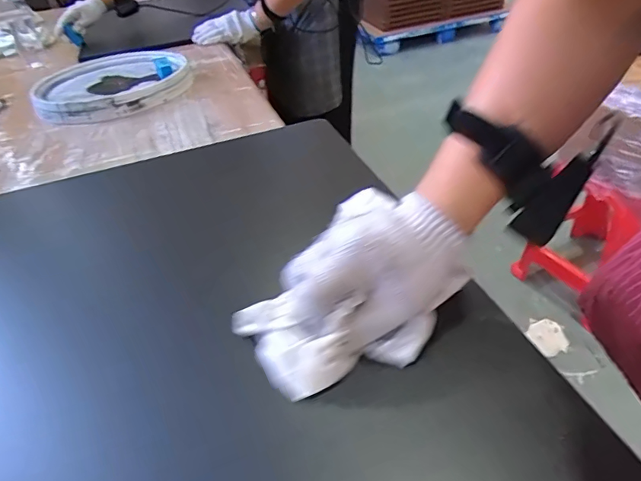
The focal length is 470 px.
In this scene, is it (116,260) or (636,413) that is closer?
(116,260)

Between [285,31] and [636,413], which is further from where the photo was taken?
[285,31]

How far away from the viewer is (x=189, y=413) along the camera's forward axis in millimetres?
835

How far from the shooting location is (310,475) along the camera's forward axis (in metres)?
0.848

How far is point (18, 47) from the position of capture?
1.447 metres

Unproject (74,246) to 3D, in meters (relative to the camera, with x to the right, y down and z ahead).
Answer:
(-0.368, 0.010, 0.705)

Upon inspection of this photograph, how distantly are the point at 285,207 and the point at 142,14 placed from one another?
111.7cm

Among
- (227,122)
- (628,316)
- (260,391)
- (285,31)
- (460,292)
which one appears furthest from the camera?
(285,31)

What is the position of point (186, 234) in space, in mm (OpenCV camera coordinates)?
(-210, -9, 735)

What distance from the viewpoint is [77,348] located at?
0.784m

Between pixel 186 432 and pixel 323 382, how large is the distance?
24.48 inches

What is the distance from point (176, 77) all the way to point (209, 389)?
59.1 centimetres

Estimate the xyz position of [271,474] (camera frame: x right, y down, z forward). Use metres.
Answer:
(-0.088, 0.419, 0.842)

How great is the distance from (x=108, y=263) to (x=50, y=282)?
9.4 centimetres

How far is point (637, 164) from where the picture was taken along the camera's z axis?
1096 mm

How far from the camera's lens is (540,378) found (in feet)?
1.005

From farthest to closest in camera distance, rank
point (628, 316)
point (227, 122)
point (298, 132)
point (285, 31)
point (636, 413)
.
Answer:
point (285, 31)
point (636, 413)
point (227, 122)
point (298, 132)
point (628, 316)

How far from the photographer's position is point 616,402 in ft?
3.636

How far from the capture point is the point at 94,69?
1064 millimetres

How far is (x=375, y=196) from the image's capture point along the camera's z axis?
448 mm

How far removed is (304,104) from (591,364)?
1.100 meters

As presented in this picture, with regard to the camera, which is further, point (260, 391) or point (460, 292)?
point (260, 391)

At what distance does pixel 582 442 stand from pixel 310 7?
4.354ft
